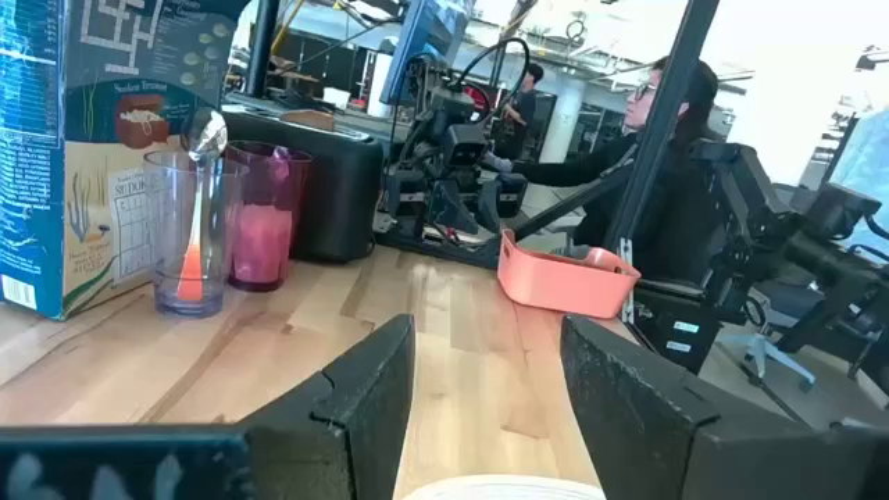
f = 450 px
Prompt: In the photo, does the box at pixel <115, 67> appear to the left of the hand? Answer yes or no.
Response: yes

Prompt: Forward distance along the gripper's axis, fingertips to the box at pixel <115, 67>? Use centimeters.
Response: The box at pixel <115, 67> is 29.2 cm ahead.

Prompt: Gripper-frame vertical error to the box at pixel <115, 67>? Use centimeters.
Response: Move the gripper 7.5 cm up.

